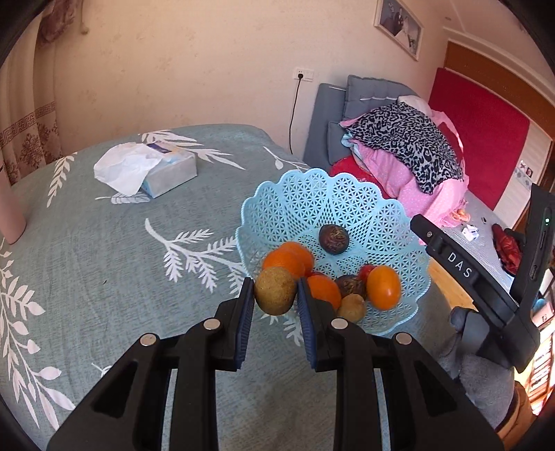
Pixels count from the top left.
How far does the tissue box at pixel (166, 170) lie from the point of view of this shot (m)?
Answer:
0.282 m.
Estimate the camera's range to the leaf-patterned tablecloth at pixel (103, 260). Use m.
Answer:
I'd say 0.196 m.
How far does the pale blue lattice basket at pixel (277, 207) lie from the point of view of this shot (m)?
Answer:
Looks like 0.268 m.
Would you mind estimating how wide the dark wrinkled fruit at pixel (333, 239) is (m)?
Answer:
I'd put it at 0.038 m.
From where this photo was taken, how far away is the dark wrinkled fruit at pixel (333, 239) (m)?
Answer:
Maybe 0.245 m.
